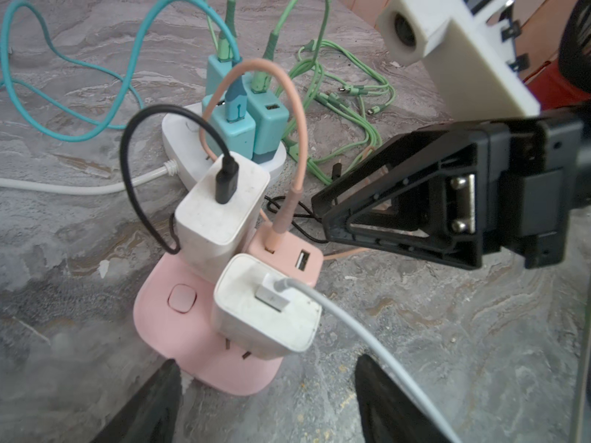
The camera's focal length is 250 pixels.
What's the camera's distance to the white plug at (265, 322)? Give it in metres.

Close to 0.103 metres.

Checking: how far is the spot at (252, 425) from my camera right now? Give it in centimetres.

The depth is 15.4 centimetres.

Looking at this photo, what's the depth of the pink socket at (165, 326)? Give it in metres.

Around 0.139 metres.

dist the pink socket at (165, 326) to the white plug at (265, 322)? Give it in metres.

About 0.076 metres.

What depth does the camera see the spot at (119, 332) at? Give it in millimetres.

151 millimetres, roughly.

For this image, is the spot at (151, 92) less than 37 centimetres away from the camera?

yes

